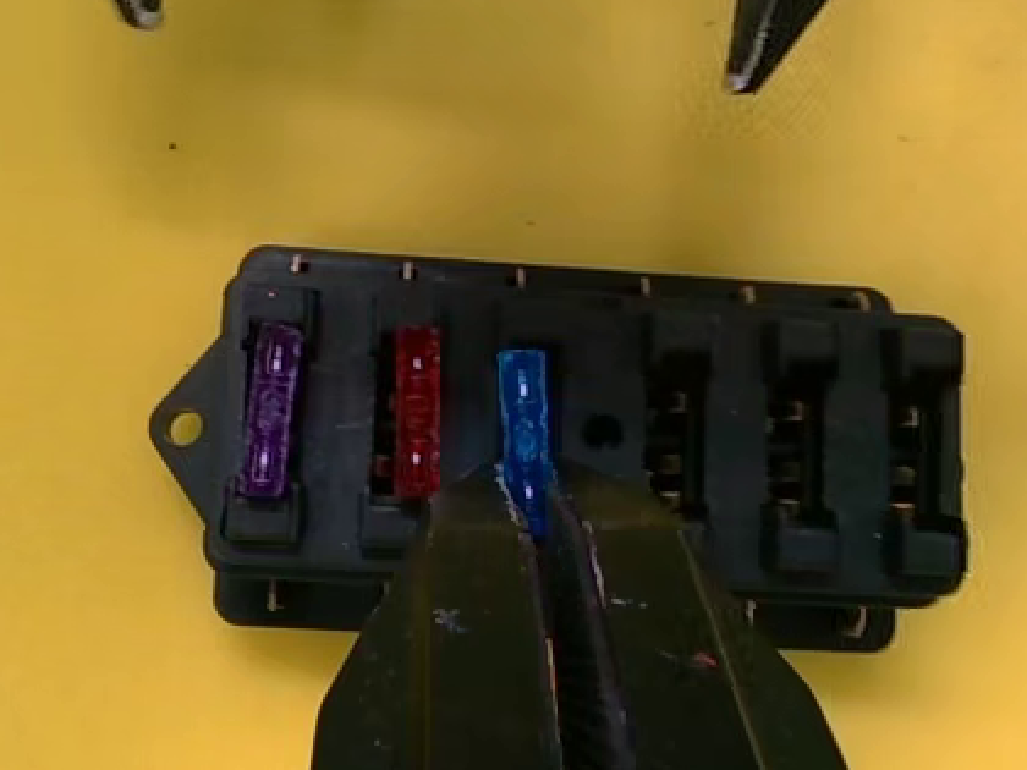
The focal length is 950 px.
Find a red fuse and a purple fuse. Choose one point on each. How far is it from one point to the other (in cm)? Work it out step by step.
Red fuse: at (416, 475), depth ≈ 11.2 cm
Purple fuse: at (279, 341), depth ≈ 11.2 cm
Offset in the image plane ≈ 2.3 cm
Depth offset = 11.2 − 11.2 = 0.0 cm
Total distance = √(offset in the image plane² + depth offset²) = √(2.3² + 0.0²) = 2.3 cm
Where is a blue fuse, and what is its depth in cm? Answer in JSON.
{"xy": [524, 365], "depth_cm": 10.6}
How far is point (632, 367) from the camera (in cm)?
11.7
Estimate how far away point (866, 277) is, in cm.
13.8
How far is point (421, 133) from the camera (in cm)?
13.7
